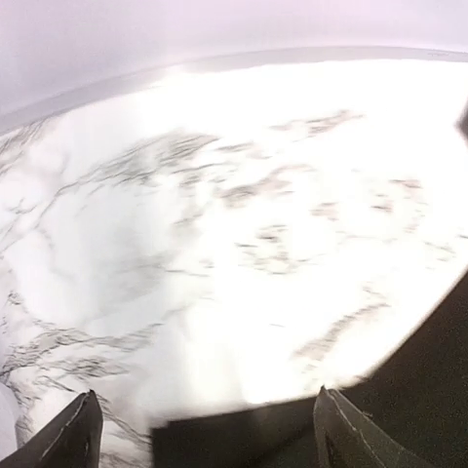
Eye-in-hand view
What's the left-right separation from the fingertips to the black garment at (438, 399)?
194 millimeters to the right
How far must the end effector move forward until its tips are level with the black garment at (438, 399)?
70 millimeters
Teleop check: in the wrist view, should I jog up or down to line up with the black garment at (438, 399), and how far?
119 millimeters down
